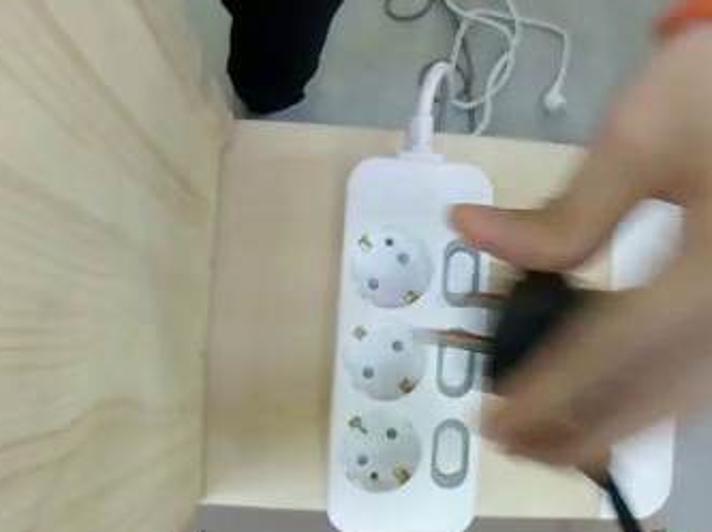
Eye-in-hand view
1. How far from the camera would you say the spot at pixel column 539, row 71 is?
Looks like 1399mm.
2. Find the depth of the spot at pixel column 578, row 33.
The camera is 1411mm from the spot at pixel column 578, row 33.
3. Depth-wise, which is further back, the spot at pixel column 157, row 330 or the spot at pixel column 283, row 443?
The spot at pixel column 283, row 443 is deeper.
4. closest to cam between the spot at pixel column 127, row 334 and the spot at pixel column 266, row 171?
Should be the spot at pixel column 127, row 334.
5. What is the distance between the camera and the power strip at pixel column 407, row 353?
349mm from the camera.
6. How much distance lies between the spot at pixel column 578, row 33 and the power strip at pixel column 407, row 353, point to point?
roughly 1238mm
